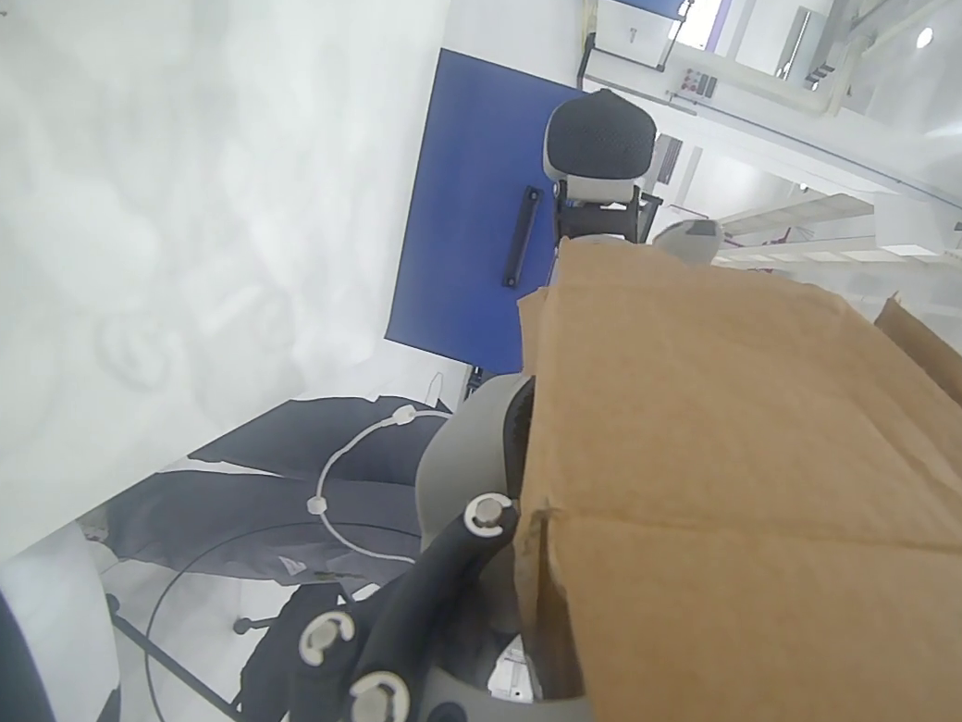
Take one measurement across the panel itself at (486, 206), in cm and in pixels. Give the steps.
True size ≈ 38.5 cm
Opposite edges: (457, 359), (512, 70)
Size in pixels = √((512 − 457)² + (359 − 70)²) = 294 px
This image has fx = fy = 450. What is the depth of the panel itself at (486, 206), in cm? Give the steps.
Depth = focal length × true size / size in pixels = 450 × 38.5 / 294 = 58.9 cm
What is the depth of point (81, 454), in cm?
22.0
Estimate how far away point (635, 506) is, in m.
0.073
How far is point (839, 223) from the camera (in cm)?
589.9
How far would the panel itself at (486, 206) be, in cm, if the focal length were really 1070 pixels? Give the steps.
Depth = focal length × true size / size in pixels = 1070 × 38.5 / 294 = 140.1 cm
